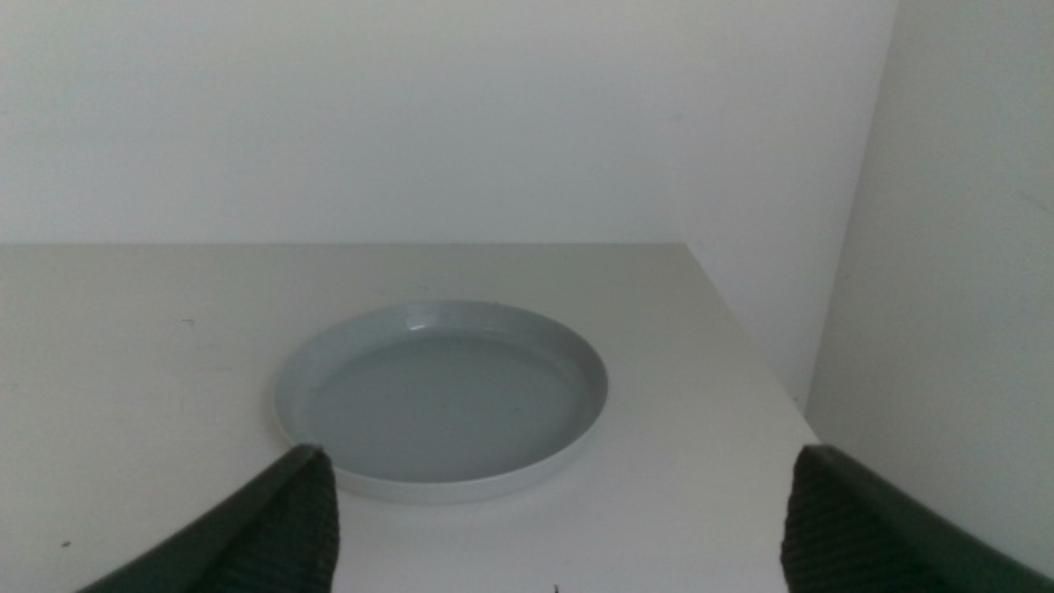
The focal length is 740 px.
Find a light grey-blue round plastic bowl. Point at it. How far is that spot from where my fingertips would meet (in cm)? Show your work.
Where the fingertips would meet: pixel (561, 501), depth ≈ 11.9 cm
Light grey-blue round plastic bowl: pixel (445, 392), depth ≈ 43.9 cm
Forward = object depth − fingertip depth = 43.9 − 11.9 = 32.0 cm
Right of the fingertips ≈ -4.9 cm
Down from the fingertips ≈ 2.3 cm
Straight-line distance = √(forward² + right² + down²) = √(32.0² + (-4.9)² + 2.3²) = 32.5 cm
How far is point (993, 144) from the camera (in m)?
0.469
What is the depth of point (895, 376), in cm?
58.3
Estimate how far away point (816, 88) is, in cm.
60.2
